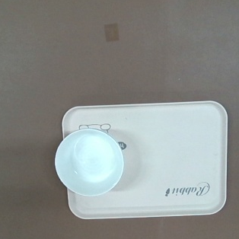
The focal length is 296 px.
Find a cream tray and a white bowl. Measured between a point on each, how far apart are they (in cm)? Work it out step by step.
Cream tray: at (182, 151), depth ≈ 56.2 cm
White bowl: at (89, 161), depth ≈ 55.3 cm
Difference across the image ≈ 17.6 cm
Depth difference = 56.2 - 55.3 = 0.9 cm
Total distance = √(difference across the image² + depth difference²) = √(17.6² + 0.9²) = 17.6 cm
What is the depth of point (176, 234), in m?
0.592
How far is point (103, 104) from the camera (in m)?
0.550
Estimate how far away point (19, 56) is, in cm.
53.7
